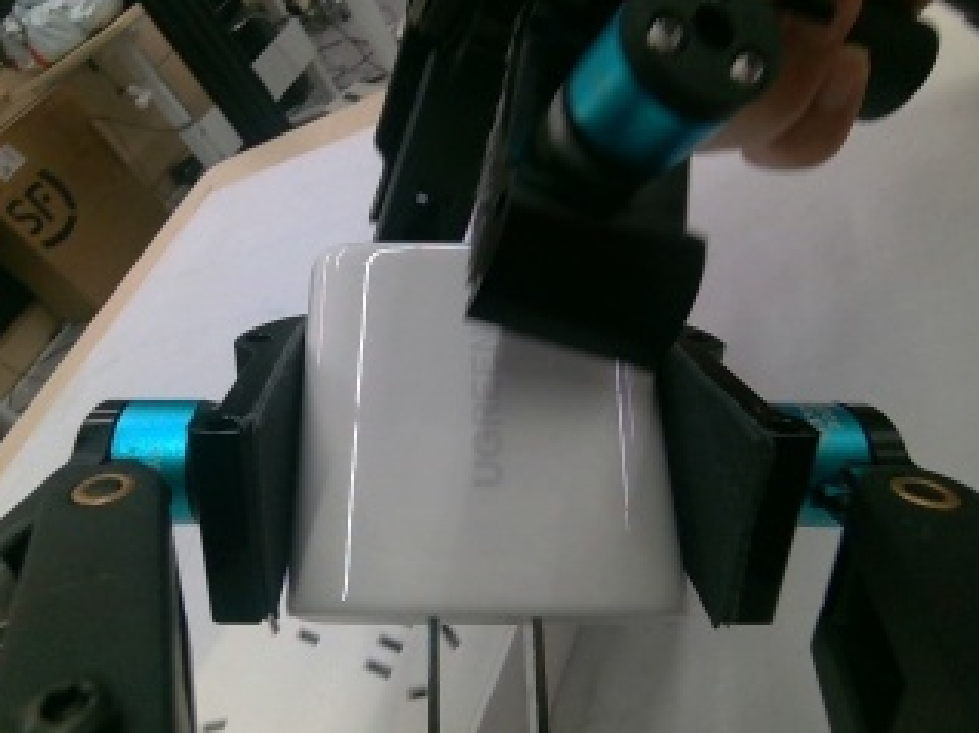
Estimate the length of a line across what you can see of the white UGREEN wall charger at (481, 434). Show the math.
True size ≈ 4.8 cm
Endpoints: (306, 434), (660, 434)
Size in the image = 660 − 306 = 354 px
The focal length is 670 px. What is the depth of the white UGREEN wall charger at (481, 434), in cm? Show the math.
Distance from the camera = focal length × true size / size in the image = 670 × 4.8 / 354 = 9.1 cm
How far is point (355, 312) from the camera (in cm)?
9.6
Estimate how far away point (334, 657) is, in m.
0.169
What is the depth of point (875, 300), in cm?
19.7
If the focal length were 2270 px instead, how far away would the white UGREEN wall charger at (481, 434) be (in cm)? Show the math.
Distance from the camera = focal length × true size / size in the image = 2270 × 4.8 / 354 = 30.8 cm
